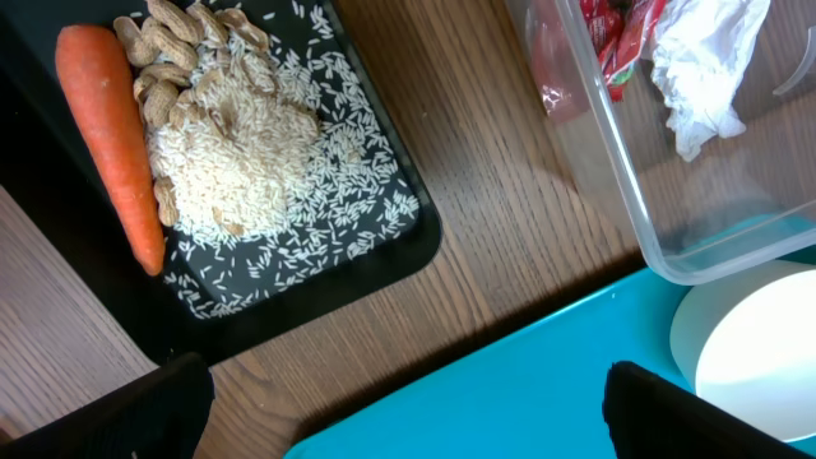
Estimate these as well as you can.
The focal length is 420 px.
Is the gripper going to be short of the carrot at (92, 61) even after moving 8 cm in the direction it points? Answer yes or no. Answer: Yes
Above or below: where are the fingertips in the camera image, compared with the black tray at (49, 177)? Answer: Below
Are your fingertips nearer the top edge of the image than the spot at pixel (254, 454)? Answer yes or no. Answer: Yes
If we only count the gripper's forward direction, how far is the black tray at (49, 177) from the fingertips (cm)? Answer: 14.3 cm
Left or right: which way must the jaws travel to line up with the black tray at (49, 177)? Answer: Left
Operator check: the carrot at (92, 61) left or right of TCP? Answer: Left
